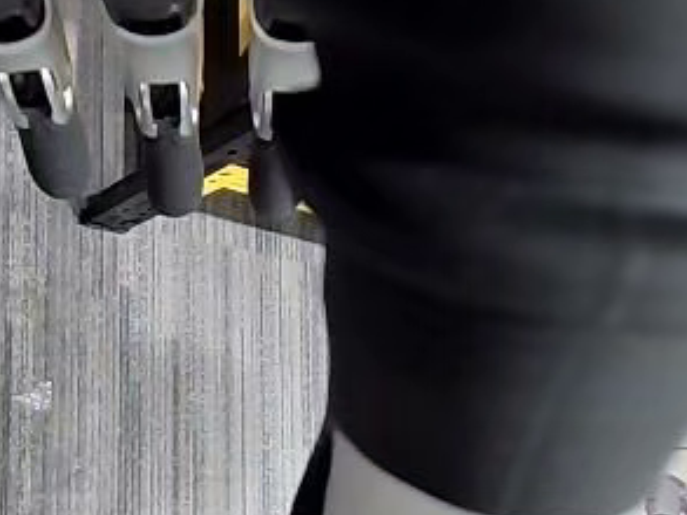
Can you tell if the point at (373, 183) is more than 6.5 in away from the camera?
no
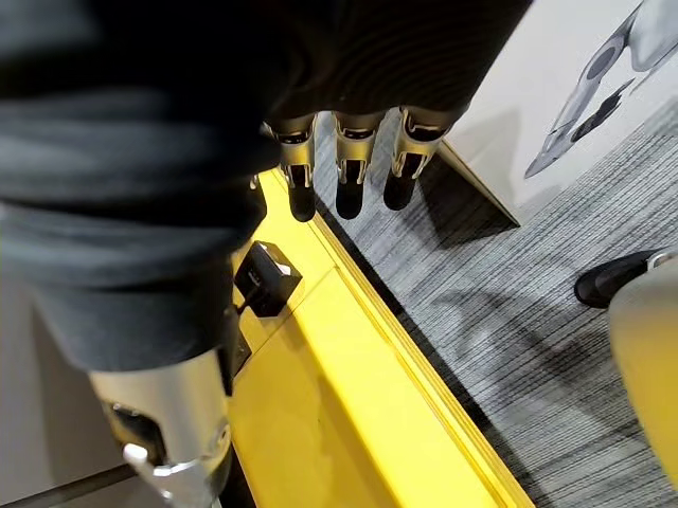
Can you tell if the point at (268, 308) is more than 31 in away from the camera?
no
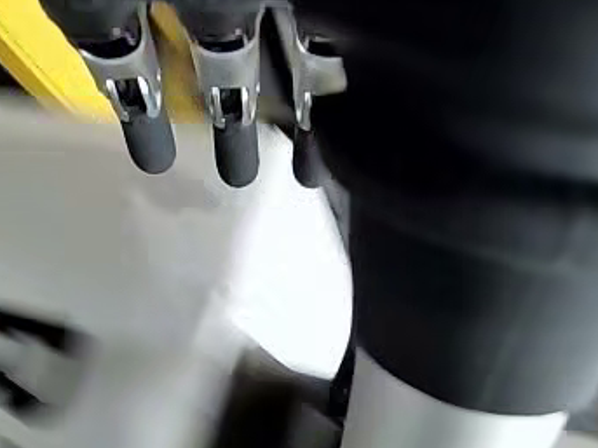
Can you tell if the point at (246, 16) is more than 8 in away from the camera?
no
